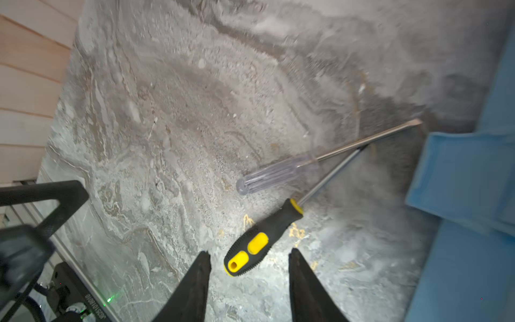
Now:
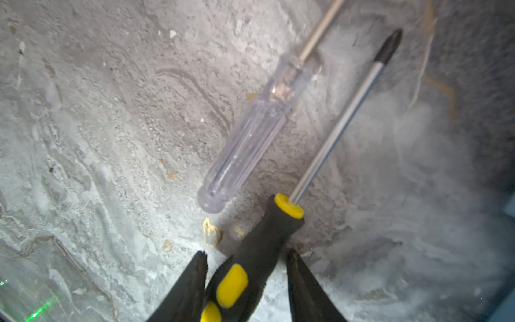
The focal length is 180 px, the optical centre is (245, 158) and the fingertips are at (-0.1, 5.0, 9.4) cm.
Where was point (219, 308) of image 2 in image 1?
[248, 255]
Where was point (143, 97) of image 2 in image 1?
[216, 145]
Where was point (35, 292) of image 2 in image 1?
[124, 271]
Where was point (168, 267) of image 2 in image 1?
[219, 248]
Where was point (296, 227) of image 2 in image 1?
[299, 217]
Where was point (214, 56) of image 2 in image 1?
[254, 125]
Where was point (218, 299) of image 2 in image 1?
[248, 249]
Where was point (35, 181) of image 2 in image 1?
[144, 192]
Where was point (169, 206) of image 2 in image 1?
[224, 206]
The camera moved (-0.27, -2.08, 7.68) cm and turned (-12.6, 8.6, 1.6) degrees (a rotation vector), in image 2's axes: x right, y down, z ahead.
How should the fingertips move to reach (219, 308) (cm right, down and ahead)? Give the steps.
In image 1: (248, 255)
Lens distortion: small
With the camera's turn undone = (248, 255) rotated by (12.6, -8.6, -1.6) degrees = (224, 209)
Parallax in y = 209 - 308 = -99 px
Pixels from centre = 209 - 158 = 51 px
Depth = (focal length × move down - pixels from centre × move ahead) / parallax = (180 × (-2.08) - 51 × 7.68) / (-99) = (-374.4 - 391.68) / (-99) = -766.08 / (-99) = 7.7 cm
Right of the camera ≈ -1.1 cm
Down from the camera ≈ 6.1 cm
From the fingertips = (right, down, depth) - fingertips = (-1.1, 6.1, 7.7) - (-0.1, 5.0, 9.4) = (-1.0, 1.1, -1.7) cm
If I closed now, would that point be between the fingertips? yes
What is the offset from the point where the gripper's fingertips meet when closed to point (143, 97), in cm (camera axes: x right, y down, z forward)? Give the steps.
In image 1: (216, 145)
Lens distortion: small
With the camera's turn undone = (216, 145) rotated by (12.6, -8.6, -1.6) degrees = (184, 104)
Parallax in x = 184 - 143 = 41 px
Pixels from centre = 184 - 245 = -61 px
Depth = (focal length × move right - pixels from centre × move ahead) / parallax = (180 × (-0.27) - (-61) × 7.68) / 41 = (-48.6 - (-468.48)) / 41 = 419.88 / 41 = 10.2 cm
Right of the camera ≈ -5.7 cm
Down from the camera ≈ -3.2 cm
From the fingertips = (right, down, depth) - fingertips = (-5.7, -3.2, 10.2) - (-0.1, 5.0, 9.4) = (-5.6, -8.2, 0.8) cm
If I closed now, would that point be between the fingertips? no
